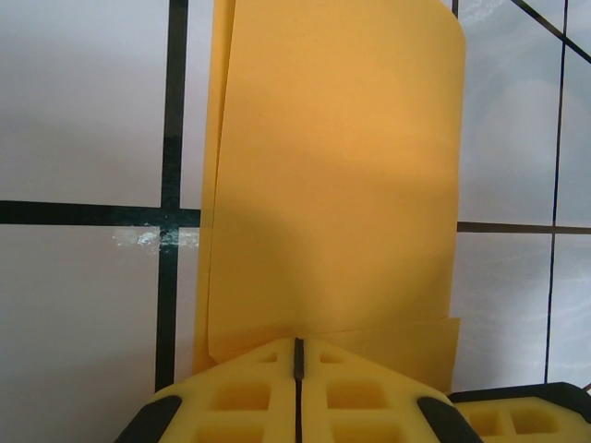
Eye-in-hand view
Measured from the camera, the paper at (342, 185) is 0.102 m away.
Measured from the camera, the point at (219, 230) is 0.082 m away.
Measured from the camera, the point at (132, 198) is 0.072 m away.
